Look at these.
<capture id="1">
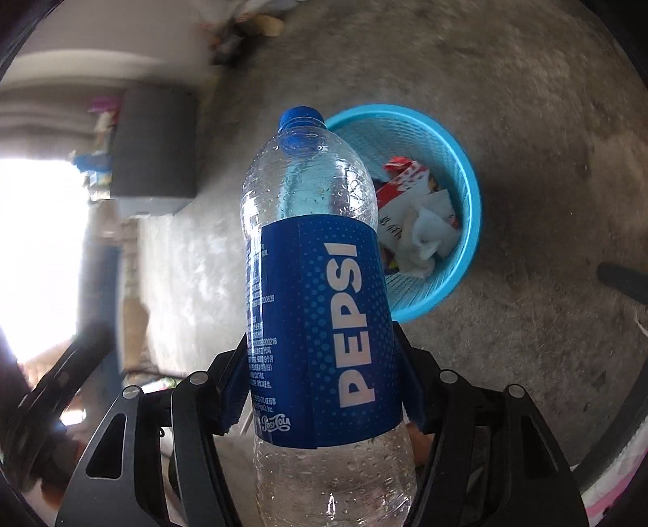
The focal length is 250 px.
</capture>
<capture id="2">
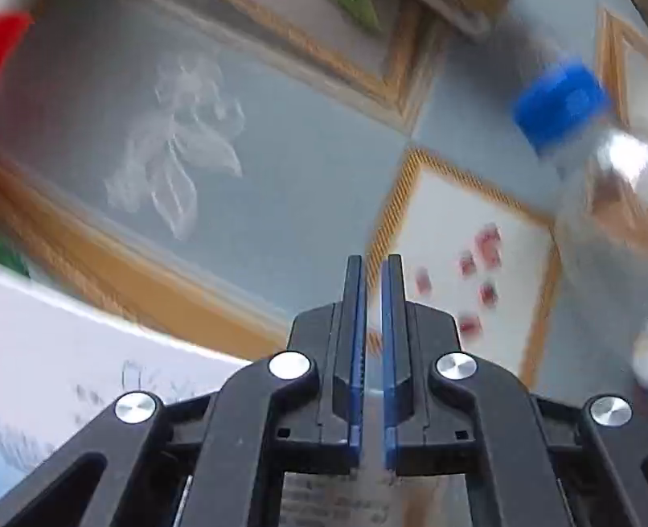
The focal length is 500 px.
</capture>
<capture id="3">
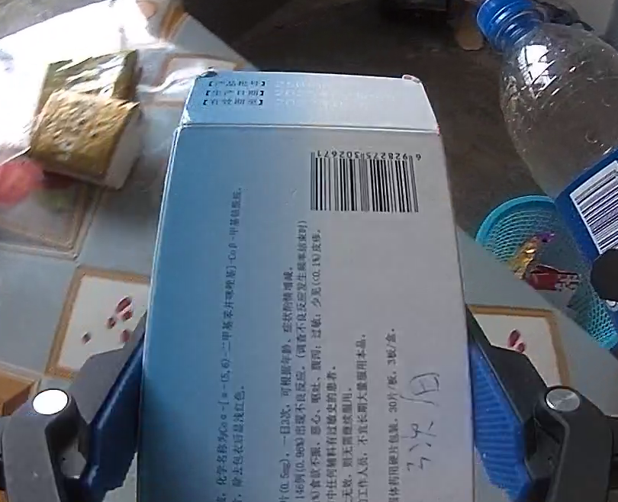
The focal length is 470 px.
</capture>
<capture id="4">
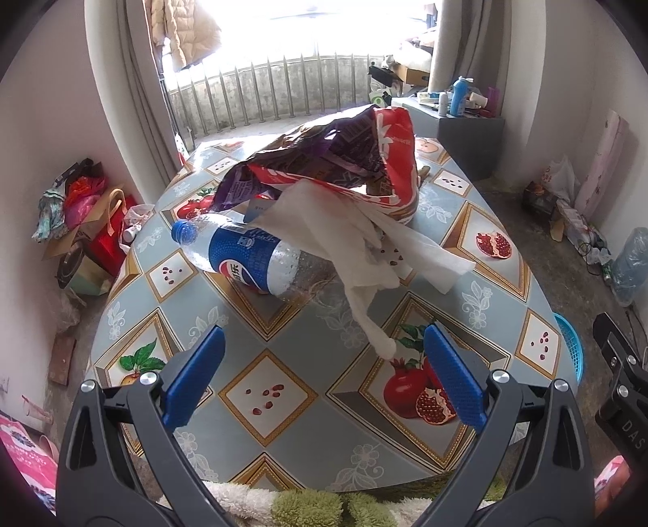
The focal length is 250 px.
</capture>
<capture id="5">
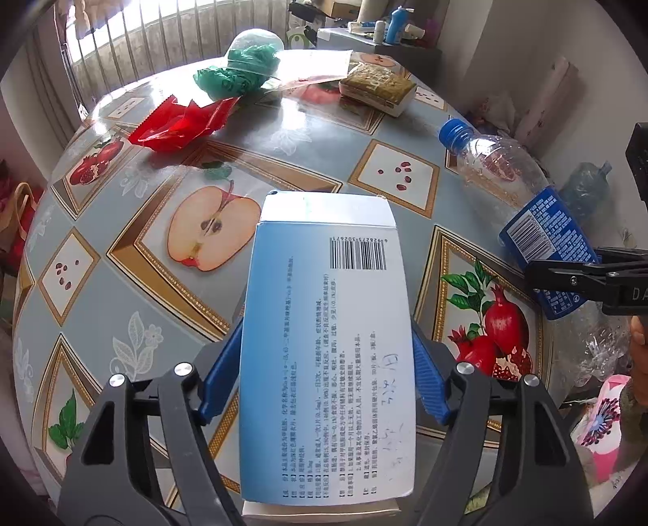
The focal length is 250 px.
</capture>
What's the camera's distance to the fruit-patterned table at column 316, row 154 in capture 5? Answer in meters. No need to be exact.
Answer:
0.21
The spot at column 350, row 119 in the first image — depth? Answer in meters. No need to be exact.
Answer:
0.26
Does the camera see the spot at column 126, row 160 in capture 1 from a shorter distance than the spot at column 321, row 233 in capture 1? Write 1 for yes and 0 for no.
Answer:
0
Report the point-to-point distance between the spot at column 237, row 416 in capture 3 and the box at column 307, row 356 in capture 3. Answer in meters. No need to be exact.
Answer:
0.02
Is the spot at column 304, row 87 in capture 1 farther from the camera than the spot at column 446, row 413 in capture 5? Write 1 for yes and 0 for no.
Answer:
1
